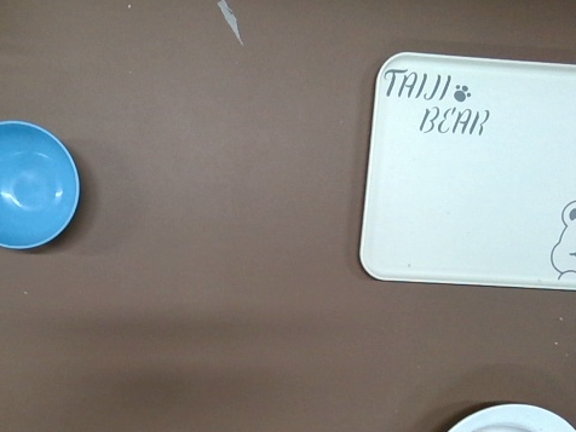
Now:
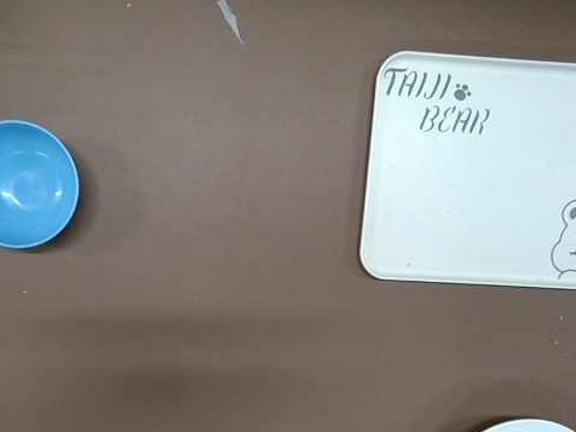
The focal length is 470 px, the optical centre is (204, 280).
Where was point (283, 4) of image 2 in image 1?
[283, 5]
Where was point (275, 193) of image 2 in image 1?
[275, 193]
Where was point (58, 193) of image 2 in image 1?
[59, 193]
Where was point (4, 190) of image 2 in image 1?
[4, 191]
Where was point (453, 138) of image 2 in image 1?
[453, 139]
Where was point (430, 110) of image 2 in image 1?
[430, 111]
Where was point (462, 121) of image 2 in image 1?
[462, 122]
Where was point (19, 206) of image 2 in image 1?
[20, 207]
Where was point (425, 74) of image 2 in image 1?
[425, 75]
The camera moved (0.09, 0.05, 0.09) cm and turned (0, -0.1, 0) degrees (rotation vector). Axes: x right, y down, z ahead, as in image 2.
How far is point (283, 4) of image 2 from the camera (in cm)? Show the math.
In image 1: (283, 5)
Lens distortion: small
With the camera's turn undone = (283, 5) rotated by (0, 0.1, 0) degrees = (284, 5)
Disparity in x = 284 − 283 = 1 px, too small to triangulate
Depth by eye ≈ 53.0 cm
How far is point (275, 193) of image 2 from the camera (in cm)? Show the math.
In image 1: (275, 193)
Lens distortion: small
With the camera's turn undone = (275, 193) rotated by (0, 0.1, 0) degrees = (276, 193)
Disparity in x = 276 − 275 = 1 px, too small to triangulate
Depth by eye ≈ 55.7 cm
